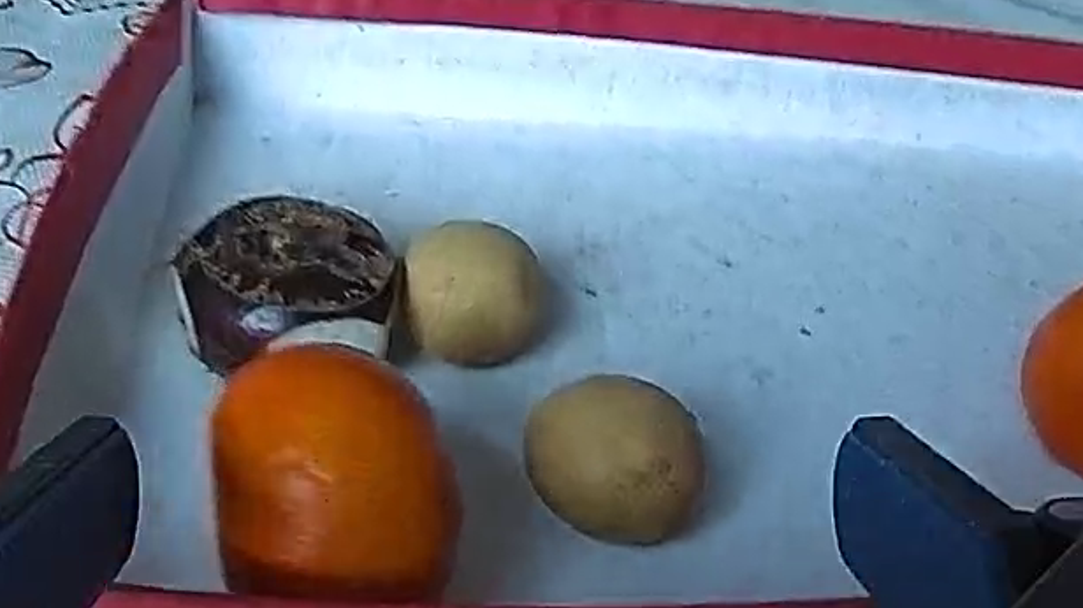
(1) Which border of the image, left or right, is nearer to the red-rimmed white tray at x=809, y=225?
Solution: Right
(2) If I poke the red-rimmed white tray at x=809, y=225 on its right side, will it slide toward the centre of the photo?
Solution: Yes
